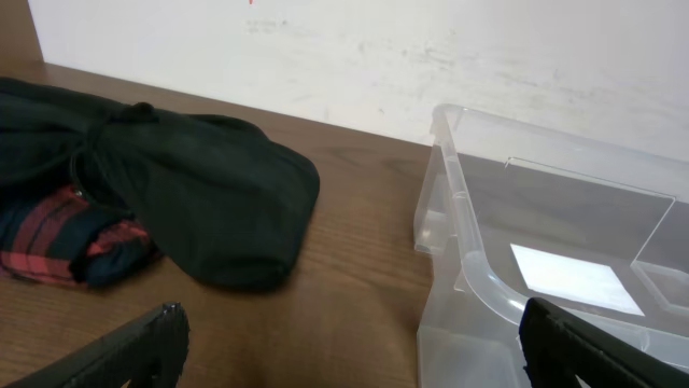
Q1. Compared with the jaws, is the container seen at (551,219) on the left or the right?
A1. right

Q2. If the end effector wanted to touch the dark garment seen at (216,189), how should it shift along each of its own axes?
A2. left 99 mm, down 42 mm, forward 171 mm

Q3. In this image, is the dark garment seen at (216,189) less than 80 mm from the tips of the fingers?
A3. nope

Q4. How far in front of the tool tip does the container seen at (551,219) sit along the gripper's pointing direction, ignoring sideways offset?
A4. about 287 mm

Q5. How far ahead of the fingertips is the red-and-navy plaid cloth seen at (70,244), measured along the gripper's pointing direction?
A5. about 119 mm

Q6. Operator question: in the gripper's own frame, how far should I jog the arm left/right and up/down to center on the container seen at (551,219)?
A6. right 242 mm, down 135 mm

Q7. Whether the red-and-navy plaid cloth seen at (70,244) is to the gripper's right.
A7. nope

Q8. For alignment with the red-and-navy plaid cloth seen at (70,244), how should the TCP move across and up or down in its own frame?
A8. left 182 mm, down 57 mm

